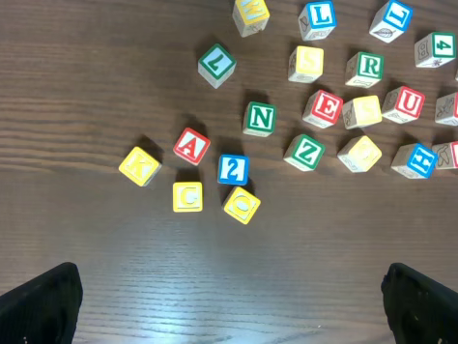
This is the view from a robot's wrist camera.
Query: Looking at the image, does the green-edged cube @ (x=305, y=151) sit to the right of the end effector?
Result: yes
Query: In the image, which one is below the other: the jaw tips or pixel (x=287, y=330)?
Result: pixel (x=287, y=330)
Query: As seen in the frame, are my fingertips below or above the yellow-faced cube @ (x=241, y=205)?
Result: below
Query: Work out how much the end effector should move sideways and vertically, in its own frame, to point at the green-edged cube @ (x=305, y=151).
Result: 8.2 cm to the right, 5.8 cm down
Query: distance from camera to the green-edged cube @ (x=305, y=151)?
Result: 33.7 cm
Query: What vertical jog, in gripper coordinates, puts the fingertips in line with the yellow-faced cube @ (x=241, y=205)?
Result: 10.5 cm down
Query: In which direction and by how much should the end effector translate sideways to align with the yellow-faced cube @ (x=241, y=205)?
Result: 1.2 cm to the right
